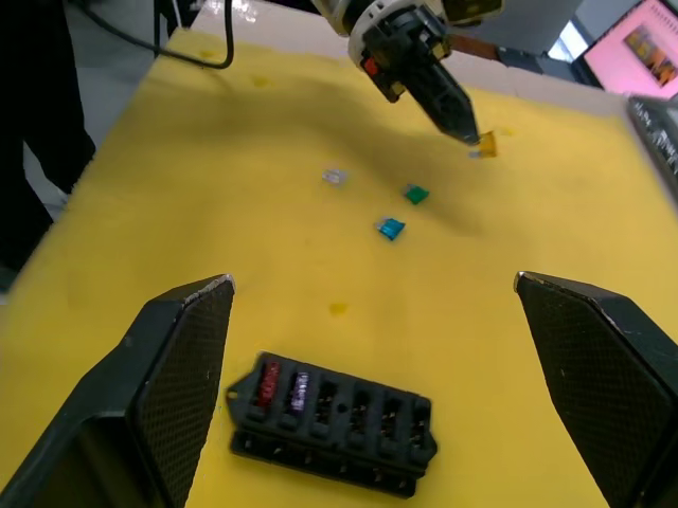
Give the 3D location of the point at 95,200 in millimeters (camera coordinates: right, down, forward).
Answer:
(-158, -34, 266)

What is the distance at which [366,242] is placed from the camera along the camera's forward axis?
28.7cm

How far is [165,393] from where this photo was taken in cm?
6.3

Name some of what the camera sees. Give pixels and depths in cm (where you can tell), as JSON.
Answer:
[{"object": "fuse box", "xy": [334, 424], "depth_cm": 18.6}, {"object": "tan fuse", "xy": [488, 145]}]

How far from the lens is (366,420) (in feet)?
0.622

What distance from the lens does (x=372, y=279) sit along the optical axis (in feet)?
0.880

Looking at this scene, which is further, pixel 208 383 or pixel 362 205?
pixel 362 205

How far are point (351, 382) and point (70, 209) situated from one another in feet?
0.679

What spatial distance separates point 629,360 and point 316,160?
28.7 centimetres

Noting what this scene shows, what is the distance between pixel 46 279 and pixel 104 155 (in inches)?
4.20

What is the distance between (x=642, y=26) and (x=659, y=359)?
1.360 meters

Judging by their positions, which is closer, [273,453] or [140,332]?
[140,332]

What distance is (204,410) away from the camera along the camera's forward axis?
0.082 m

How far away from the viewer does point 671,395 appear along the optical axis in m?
0.057

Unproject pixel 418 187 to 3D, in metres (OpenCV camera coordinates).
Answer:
(0.065, -0.052, 0.329)

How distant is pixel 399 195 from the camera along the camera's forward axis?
323mm

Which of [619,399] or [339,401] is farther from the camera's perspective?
[339,401]

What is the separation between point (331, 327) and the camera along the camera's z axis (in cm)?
24.2
